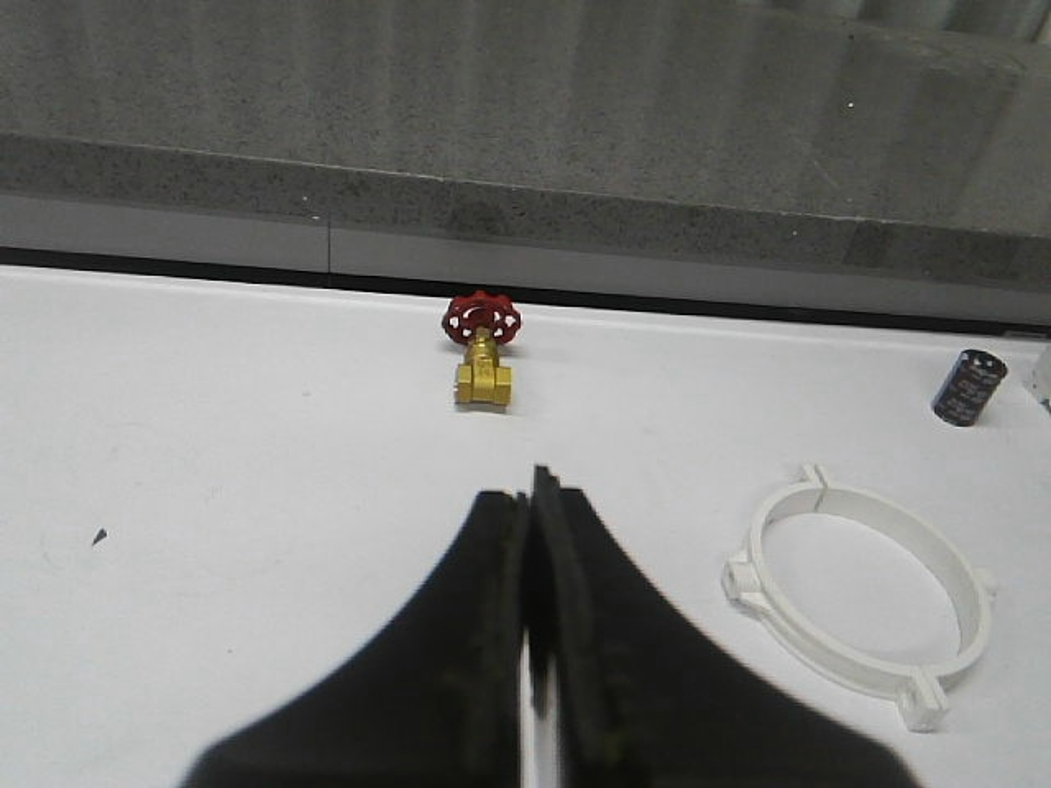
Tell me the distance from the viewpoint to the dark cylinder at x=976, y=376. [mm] roughly 525 mm
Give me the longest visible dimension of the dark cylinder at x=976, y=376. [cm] roughly 5.1 cm
